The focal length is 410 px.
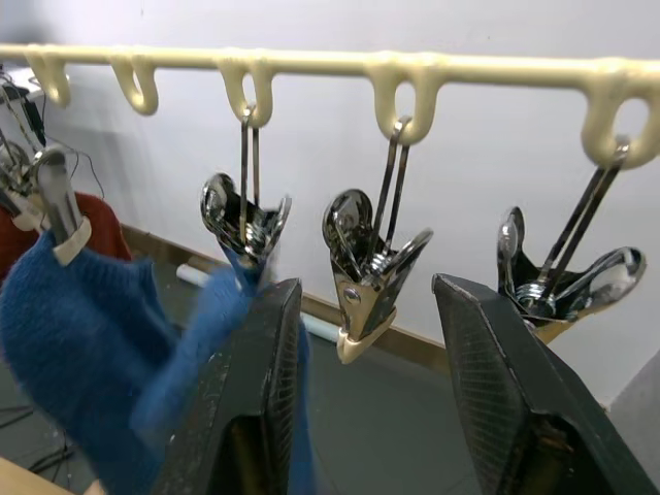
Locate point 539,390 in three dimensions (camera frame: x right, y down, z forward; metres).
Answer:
(0.033, 0.023, 0.062)

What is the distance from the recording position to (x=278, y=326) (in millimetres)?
78

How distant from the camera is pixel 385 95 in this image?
0.149m

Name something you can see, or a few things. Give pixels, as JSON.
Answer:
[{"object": "free clip", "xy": [361, 271]}]

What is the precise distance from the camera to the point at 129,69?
178mm

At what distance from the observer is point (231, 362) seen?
0.070 meters

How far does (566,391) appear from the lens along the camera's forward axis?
6.2cm

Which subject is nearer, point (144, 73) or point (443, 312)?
point (443, 312)

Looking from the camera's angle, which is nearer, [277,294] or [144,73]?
[277,294]

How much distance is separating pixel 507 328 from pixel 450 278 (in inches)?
1.14

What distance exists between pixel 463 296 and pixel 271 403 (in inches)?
1.81

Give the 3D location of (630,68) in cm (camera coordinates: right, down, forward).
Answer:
(9.0, -5.3, 11.8)

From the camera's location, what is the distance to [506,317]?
0.076 meters

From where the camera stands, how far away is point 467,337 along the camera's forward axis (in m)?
0.082

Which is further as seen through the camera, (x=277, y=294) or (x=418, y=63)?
(x=418, y=63)

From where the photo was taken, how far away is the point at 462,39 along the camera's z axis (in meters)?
0.667

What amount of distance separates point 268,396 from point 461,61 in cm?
11.9
